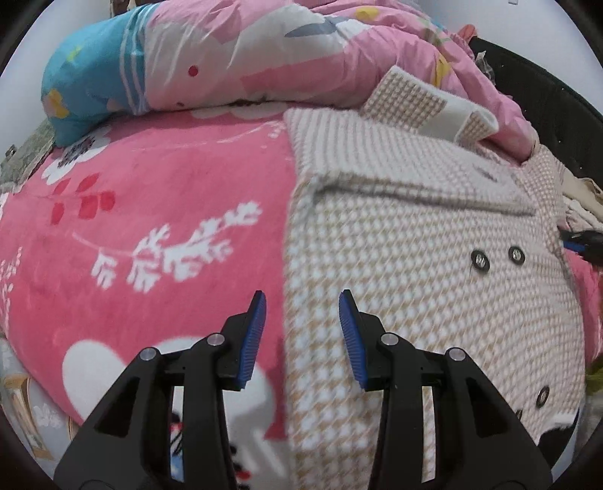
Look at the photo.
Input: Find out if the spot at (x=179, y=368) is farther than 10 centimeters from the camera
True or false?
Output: false
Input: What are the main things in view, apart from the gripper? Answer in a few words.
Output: Checked garment, patterned pink bedding, black headboard
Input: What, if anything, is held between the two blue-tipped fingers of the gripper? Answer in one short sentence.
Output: The gripper is holding nothing between its fingers.
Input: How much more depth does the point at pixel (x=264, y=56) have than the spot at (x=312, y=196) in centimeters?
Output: 7.3 centimeters
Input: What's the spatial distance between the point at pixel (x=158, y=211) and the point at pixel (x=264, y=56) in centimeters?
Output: 28.6 centimeters
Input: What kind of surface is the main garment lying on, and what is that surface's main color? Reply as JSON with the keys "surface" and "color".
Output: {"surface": "bed", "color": "pink"}
